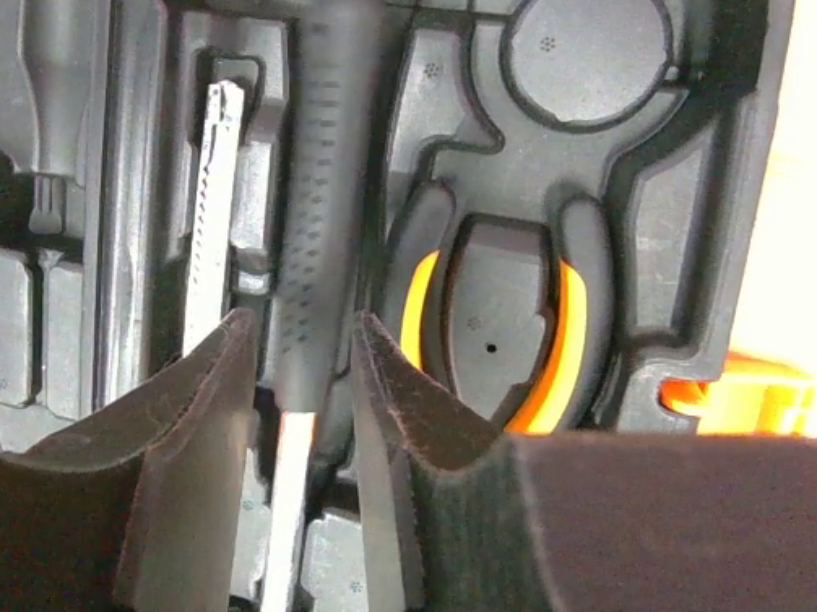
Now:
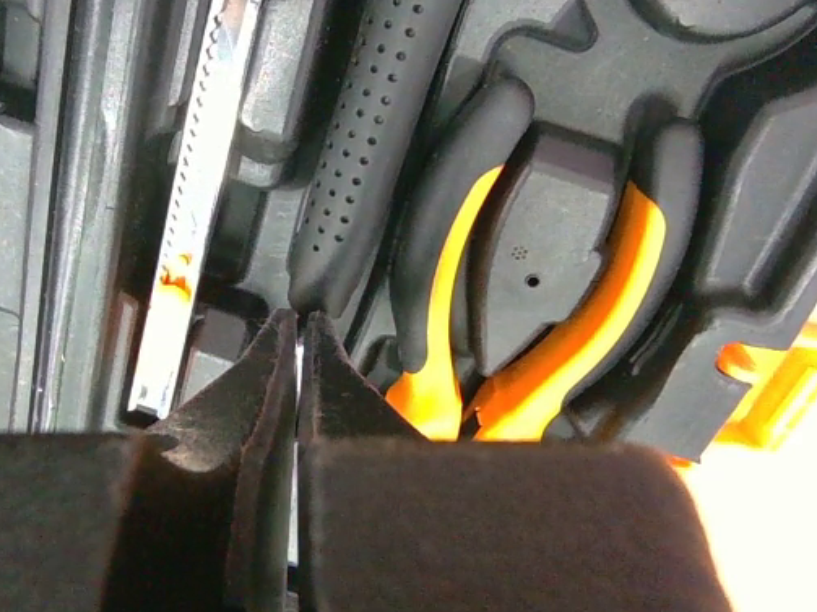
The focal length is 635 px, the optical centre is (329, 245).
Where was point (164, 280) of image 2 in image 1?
hidden
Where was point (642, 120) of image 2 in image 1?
[559, 201]
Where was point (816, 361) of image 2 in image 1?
[784, 397]
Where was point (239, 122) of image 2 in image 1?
[230, 243]
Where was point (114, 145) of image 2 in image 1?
[137, 271]
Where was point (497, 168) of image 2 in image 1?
[434, 252]
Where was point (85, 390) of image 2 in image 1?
hidden
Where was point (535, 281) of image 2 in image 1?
[493, 348]
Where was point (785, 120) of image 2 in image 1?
[657, 183]
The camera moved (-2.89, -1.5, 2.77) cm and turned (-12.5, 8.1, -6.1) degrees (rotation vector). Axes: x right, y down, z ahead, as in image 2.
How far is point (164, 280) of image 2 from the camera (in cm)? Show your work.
In image 1: hidden, so can't triangulate
Depth by eye ≈ 15.0 cm
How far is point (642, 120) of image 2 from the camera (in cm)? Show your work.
In image 1: (559, 201)
Lens distortion: small
Corrected for the turn = (559, 201) rotated by (12.5, -8.1, 6.1) degrees = (478, 83)
Shift in x = 478 - 642 = -164 px
Pixels from centre = 478 - 329 = 149 px
Depth = (focal length × move right - pixels from centre × move ahead) / shift = (635 × (-2.89) - 149 × 2.77) / (-164) = (-1835.15 - 412.73) / (-164) = -2247.88 / (-164) = 13.7 cm
